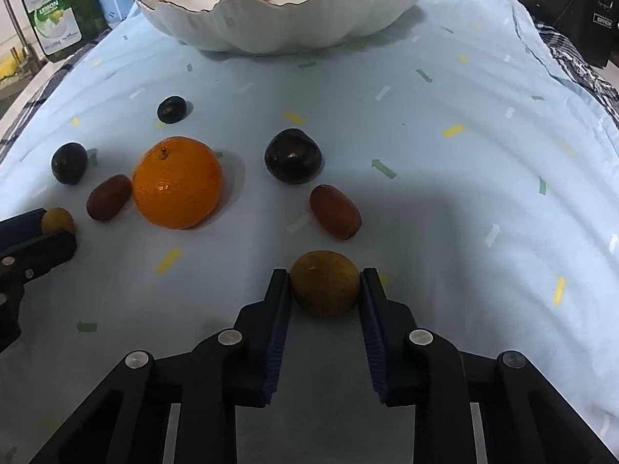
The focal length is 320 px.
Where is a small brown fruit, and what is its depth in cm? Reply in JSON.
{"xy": [324, 278], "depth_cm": 10.5}
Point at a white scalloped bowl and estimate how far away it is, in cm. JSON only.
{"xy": [204, 12], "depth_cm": 17.2}
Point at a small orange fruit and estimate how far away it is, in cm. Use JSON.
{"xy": [179, 178], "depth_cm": 12.6}
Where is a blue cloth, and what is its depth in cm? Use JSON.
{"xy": [497, 190], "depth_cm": 15.3}
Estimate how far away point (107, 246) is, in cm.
13.7
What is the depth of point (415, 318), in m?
0.12
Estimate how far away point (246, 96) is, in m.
0.20
